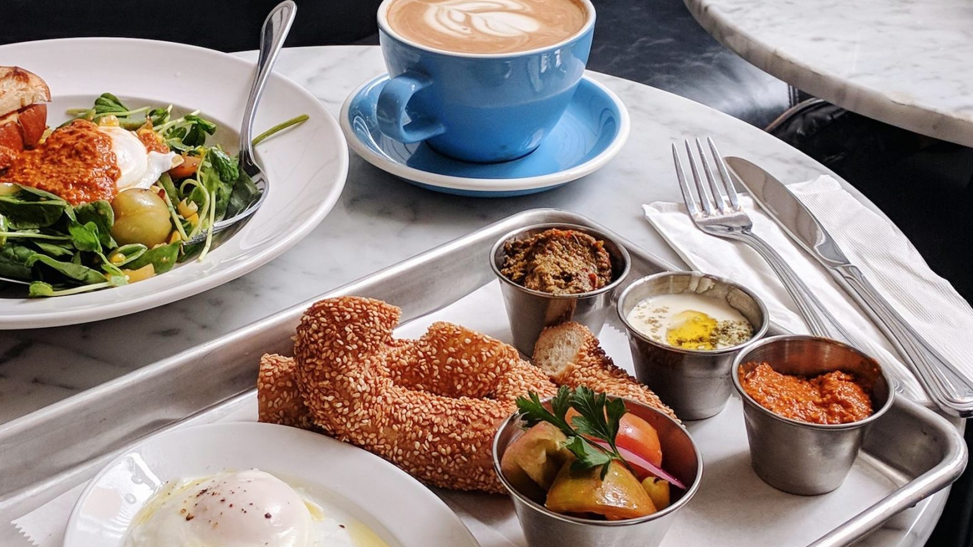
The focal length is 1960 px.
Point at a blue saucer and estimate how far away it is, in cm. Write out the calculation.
Pixel: (497, 177)
Edge pixels: (354, 151), (624, 141)
Size in pixels = √((624 − 354)² + (151 − 141)²) = 270 px
True size ≈ 16.2 cm
Depth = focal length × true size ÷ size in pixels = 1960 × 16.2 ÷ 270 = 117.6 cm
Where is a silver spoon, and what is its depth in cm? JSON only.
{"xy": [259, 79], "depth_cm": 119.1}
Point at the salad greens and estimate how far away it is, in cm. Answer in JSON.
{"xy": [44, 214], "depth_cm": 106.1}
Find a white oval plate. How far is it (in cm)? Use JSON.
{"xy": [341, 488], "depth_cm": 89.2}
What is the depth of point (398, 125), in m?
1.15
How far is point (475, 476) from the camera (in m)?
0.89
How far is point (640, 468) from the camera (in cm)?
85.0
